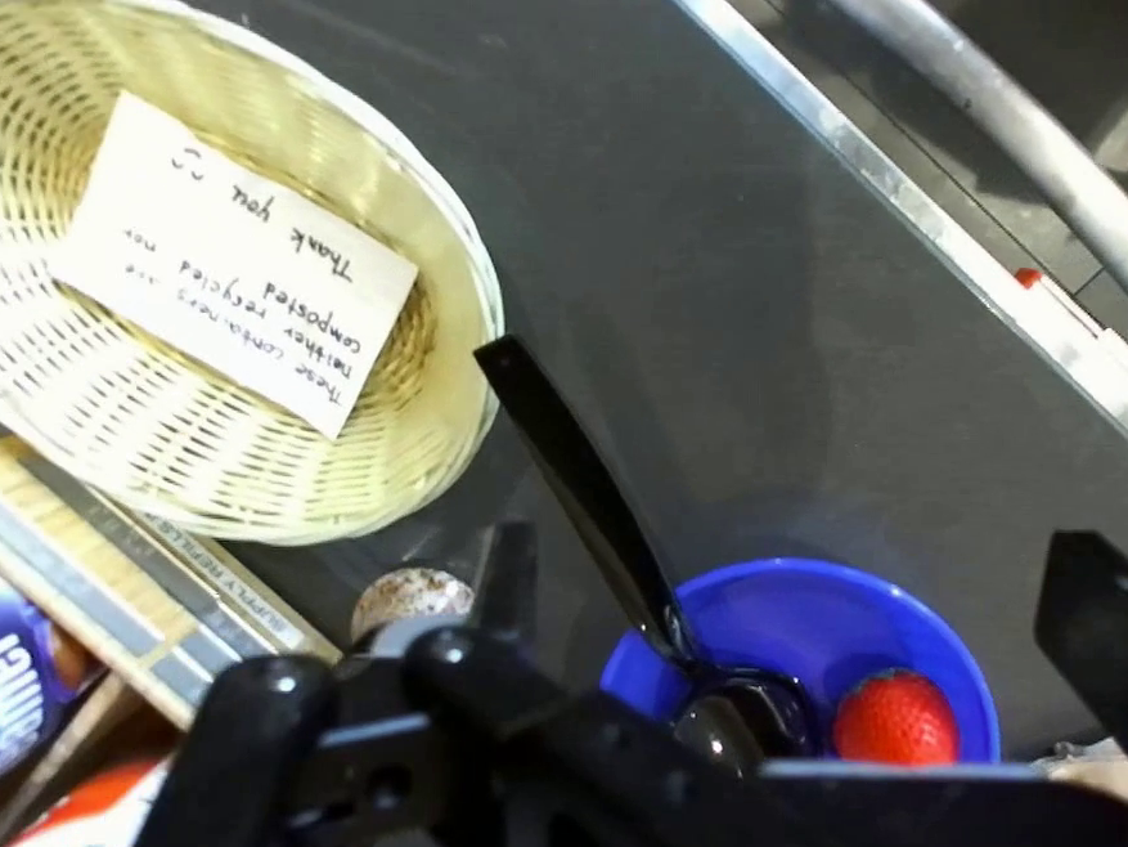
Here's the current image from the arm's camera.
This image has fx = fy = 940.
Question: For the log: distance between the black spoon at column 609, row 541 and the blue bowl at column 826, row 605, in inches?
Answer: 3.3 inches

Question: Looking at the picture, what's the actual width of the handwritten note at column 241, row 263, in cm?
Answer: 7.5 centimeters

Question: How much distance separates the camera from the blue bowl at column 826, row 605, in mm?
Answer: 342 millimeters

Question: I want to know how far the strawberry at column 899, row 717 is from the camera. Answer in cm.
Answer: 33.7 centimeters

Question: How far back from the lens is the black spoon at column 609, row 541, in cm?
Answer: 32.1 centimeters

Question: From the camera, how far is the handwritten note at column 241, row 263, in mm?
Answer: 356 millimeters

